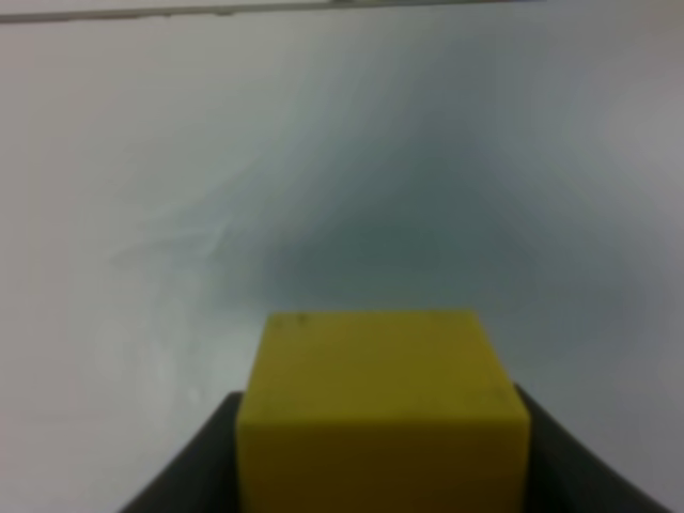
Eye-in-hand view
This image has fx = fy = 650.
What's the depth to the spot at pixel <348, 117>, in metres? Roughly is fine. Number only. 0.23
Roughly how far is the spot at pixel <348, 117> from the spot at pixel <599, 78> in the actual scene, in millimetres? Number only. 86
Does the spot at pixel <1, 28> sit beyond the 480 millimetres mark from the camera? No.
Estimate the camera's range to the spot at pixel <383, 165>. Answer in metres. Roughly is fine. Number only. 0.23
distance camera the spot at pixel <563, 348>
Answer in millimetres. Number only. 231
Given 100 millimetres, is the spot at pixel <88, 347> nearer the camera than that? No.
